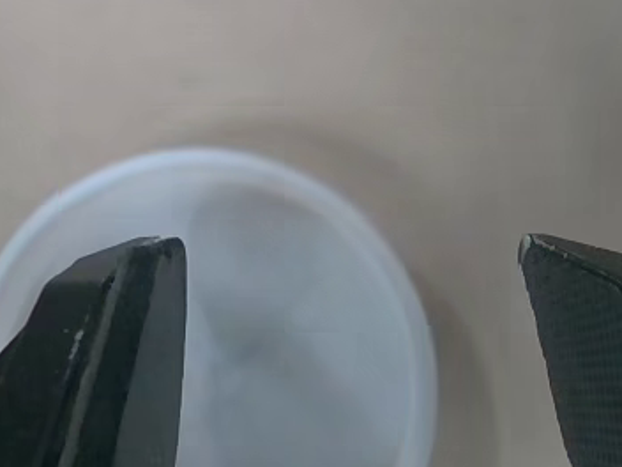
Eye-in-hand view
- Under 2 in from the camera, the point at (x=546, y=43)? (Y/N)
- N
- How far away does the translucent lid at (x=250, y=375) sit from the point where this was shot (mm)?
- Its depth is about 100 mm.
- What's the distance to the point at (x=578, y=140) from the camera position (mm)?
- Maybe 100 mm.
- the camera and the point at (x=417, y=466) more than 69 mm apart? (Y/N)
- Y
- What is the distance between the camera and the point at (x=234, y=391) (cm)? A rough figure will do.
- 10 cm or so.
